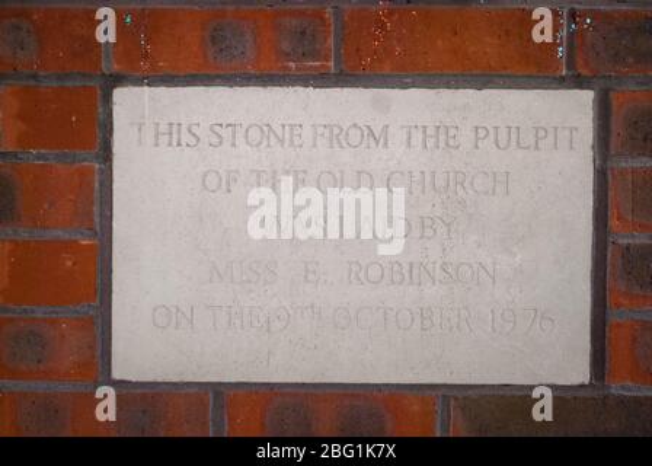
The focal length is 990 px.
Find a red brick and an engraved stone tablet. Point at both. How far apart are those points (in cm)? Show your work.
Red brick: pixel (221, 41), depth: about 97.5 cm
Engraved stone tablet: pixel (348, 289), depth: about 97.5 cm
Offset in the image plane: about 27.3 cm
Depth offset = 97.5 - 97.5 = 0.0 cm
Distance = sqrt(offset in the image plane^2 + depth offset^2) = sqrt(27.3^2 + 0.0^2) = 27.3 cm
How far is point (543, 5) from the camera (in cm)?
97.4
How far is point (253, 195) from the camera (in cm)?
97.2
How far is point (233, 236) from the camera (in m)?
0.973
